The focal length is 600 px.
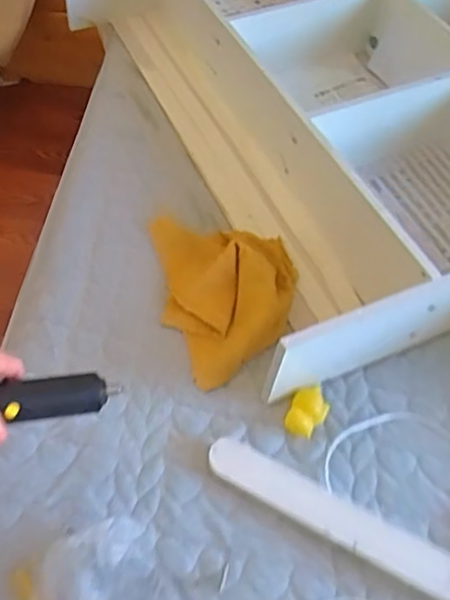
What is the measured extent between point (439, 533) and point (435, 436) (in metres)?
0.096

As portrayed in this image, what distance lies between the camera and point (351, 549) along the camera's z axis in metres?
0.655

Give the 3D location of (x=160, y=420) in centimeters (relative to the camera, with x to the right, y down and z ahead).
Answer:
(-7.5, 12.6, 71.0)

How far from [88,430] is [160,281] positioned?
0.199 metres

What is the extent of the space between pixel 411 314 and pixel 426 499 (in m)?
0.183

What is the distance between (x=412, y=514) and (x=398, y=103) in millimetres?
502

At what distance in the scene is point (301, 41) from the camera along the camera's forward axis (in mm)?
956

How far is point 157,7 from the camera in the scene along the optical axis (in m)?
0.962

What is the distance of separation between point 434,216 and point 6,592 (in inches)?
27.62

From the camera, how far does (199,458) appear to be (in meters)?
0.695

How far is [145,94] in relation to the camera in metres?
0.958

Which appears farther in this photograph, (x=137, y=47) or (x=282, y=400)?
(x=137, y=47)

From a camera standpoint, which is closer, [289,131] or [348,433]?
[348,433]

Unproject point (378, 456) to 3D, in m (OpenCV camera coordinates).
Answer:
(0.157, 0.156, 0.718)

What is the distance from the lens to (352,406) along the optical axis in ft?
2.423

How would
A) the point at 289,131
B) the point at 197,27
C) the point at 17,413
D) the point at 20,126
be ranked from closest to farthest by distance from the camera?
the point at 17,413 → the point at 289,131 → the point at 197,27 → the point at 20,126

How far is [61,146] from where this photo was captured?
4.733 feet

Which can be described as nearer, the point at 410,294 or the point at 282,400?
the point at 410,294

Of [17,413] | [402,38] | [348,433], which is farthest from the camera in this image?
[402,38]

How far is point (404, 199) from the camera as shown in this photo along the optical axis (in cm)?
90.8

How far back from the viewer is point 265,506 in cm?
67.2

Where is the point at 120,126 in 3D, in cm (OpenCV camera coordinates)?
(-16.9, -28.1, 93.1)

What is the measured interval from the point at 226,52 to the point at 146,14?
0.198 meters
